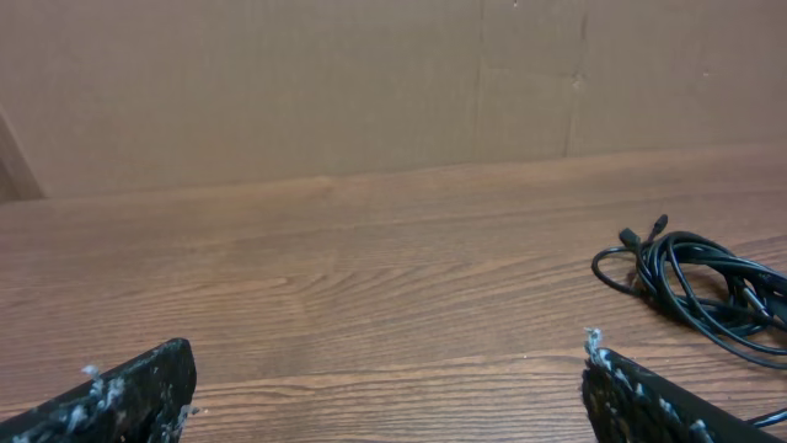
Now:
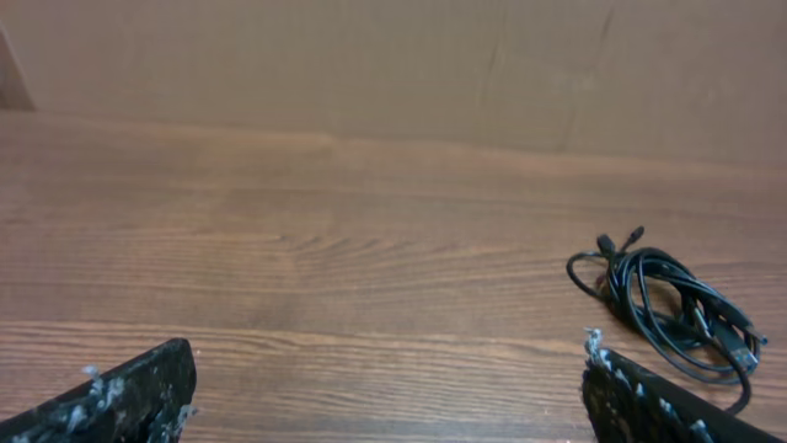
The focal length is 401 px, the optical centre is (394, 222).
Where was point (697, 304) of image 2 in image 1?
[745, 283]
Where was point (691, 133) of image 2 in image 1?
[695, 117]
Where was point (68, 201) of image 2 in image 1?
[72, 276]
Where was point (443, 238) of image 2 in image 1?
[455, 257]
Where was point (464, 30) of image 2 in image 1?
[444, 53]
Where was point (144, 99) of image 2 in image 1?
[145, 170]
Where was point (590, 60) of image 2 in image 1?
[575, 62]
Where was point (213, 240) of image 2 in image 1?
[217, 293]
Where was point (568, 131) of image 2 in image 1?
[567, 135]
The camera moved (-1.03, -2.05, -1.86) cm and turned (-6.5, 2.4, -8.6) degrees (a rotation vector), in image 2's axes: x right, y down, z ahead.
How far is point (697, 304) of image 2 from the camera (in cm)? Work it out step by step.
In image 1: (745, 283)
Lens distortion: small
Without the rotation = (745, 283) rotated by (6.5, -2.4, 8.6) degrees = (702, 284)
Shift in y = 284 - 304 = -20 px
Pixels from centre = 284 - 222 = 62 px
Depth = (focal length * move down - pixels from centre * move ahead) / shift = (401 * (-2.05) - 62 * (-1.86)) / (-20) = (-822.05 - (-115.32)) / (-20) = -706.73 / (-20) = 35.3 cm
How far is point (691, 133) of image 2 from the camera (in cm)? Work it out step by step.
In image 1: (695, 117)
Lens distortion: small
Without the rotation = (695, 117) rotated by (6.5, -2.4, 8.6) degrees = (693, 117)
Shift in y = 117 - 133 = -16 px
Pixels from centre = 117 - 222 = -105 px
Depth = (focal length * move down - pixels from centre * move ahead) / shift = (401 * (-2.05) - (-105) * (-1.86)) / (-16) = (-822.05 - 195.3) / (-16) = -1017.35 / (-16) = 63.6 cm
